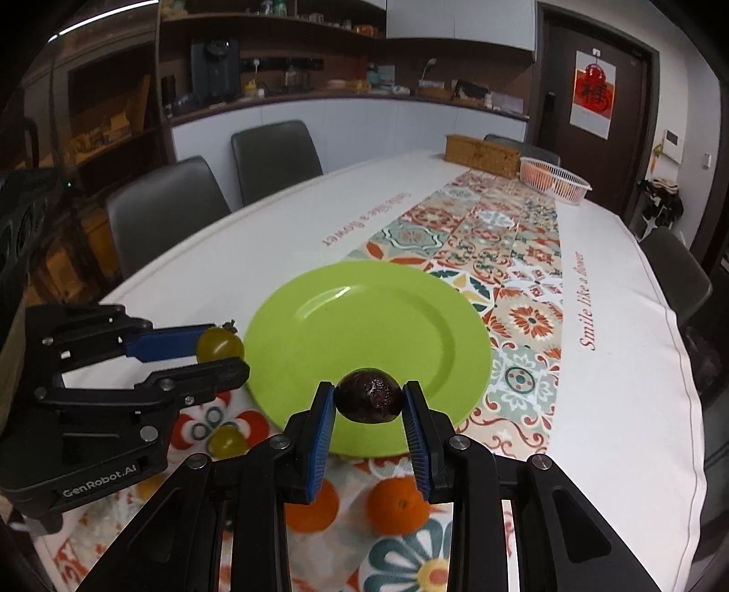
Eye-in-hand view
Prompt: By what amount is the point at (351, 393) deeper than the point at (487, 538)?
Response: Something like 7.2 cm.

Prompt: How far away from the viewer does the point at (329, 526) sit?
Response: Depth: 14.6 cm.

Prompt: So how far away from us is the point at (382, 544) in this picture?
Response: About 13.7 cm from the camera.

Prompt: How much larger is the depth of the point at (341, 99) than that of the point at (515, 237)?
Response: My estimate is 71.4 cm.

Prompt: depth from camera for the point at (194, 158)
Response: Roughly 66.6 cm.

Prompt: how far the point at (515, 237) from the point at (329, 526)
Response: About 50.1 cm.

